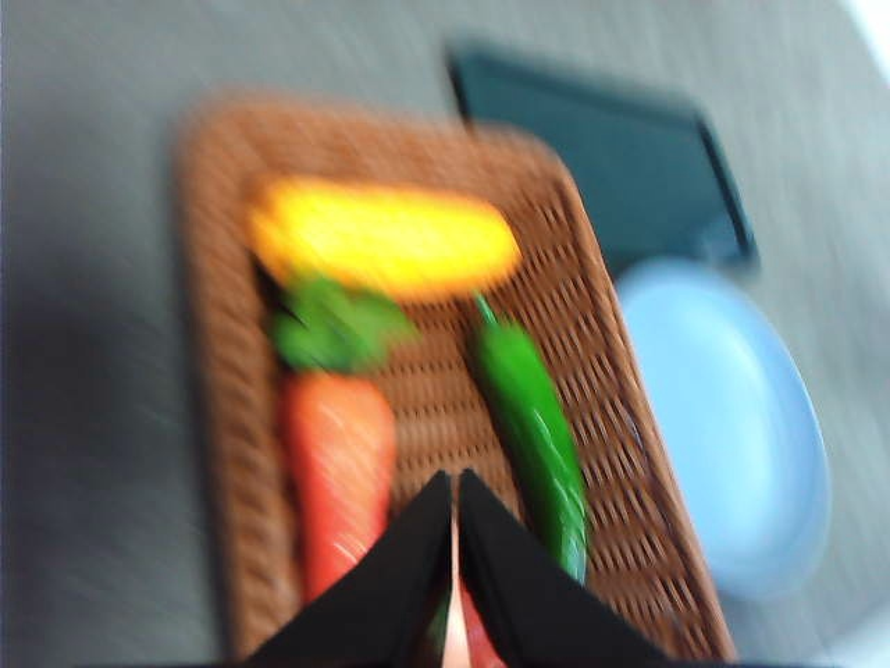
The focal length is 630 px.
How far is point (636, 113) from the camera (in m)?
0.513
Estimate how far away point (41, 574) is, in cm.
21.3
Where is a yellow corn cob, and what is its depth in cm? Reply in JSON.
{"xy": [415, 244], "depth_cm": 27.6}
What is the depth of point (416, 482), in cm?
28.4
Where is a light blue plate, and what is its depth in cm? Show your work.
Location: (727, 393)
Endpoints: (682, 262), (795, 586)
Size in the image = sqrt((795 - 682)**2 + (586 - 262)**2) = 343 px
Real size ~ 23.2 cm
Depth = focal length * real size / size in the image = 630 * 23.2 / 343 = 42.6 cm
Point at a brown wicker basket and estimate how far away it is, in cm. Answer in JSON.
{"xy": [647, 569], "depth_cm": 29.5}
